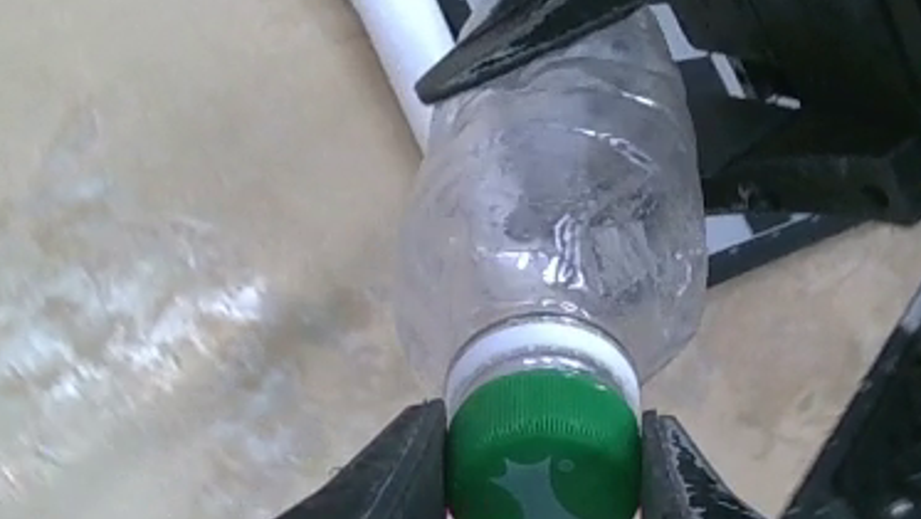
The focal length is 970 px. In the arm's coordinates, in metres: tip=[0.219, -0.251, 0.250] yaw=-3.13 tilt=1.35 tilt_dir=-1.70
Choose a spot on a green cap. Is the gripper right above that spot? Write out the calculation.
Green cap: pixel (541, 443)
Spot straight below the gripper: (540, 423)
Error right in the image ≈ -0.006 m
Error up in the image ≈ -0.007 m
Image right, in the arm's axes = (cos(yaw), sin(yaw)) = (cos(-3.13), sin(-3.13)) = (-1.000, -0.012)
Image up, in the arm's axes = (-sin(yaw), cos(yaw)) = (0.012, -1.000)
Move = error right × image right + error up × image up = -0.006 × (-1.000, -0.012) + (-0.007) × (0.012, -1.000) = (0.006, 0.007) m
New position = tip + move = (0.219, -0.251) + (0.006, 0.007) = (0.225, -0.244) m
Length of the move = √(0.006² + 0.007²) = 0.009 m
Lined up (within 0.02 m)? 0.009 < 0.02, so yes
